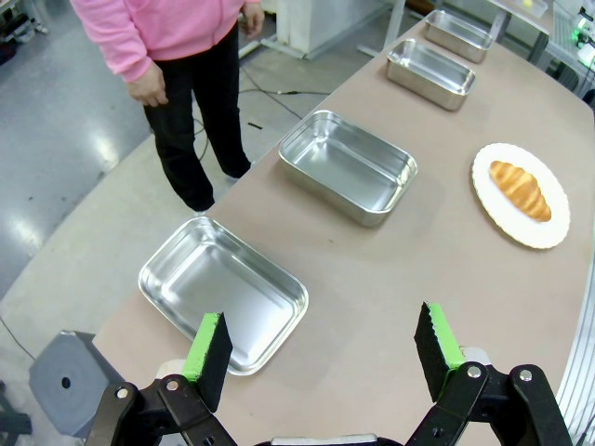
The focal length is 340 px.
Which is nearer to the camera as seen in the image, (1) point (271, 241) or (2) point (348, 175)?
(1) point (271, 241)

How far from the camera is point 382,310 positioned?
1.380 feet

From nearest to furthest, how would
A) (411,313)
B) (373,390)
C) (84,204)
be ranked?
(373,390) → (411,313) → (84,204)

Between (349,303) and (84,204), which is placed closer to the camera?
(349,303)

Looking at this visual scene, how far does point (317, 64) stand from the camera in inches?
81.71

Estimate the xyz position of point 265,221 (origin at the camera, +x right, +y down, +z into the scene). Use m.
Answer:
(-0.045, -0.009, 0.476)

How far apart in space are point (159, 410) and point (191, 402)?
1.3 centimetres

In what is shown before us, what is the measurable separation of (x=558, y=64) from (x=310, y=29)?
1989mm

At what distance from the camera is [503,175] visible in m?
0.500

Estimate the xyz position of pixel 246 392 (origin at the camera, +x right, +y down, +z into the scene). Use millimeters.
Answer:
(-60, 197, 368)

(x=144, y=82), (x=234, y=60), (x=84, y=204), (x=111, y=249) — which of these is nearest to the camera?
(x=144, y=82)

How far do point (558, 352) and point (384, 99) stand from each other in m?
0.551

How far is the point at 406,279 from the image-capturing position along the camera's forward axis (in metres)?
0.442

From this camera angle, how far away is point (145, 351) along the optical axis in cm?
38.2

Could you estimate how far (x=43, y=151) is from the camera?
1700 mm

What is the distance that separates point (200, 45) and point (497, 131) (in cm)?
73.1

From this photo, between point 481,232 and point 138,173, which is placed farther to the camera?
point 138,173

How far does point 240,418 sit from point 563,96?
108.8 centimetres

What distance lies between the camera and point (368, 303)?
1.395 ft

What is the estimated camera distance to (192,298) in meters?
0.417

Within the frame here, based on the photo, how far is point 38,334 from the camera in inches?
48.11

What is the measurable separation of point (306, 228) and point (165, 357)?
258 millimetres

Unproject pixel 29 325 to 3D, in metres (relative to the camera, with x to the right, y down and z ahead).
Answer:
(-1.317, 0.480, 1.233)
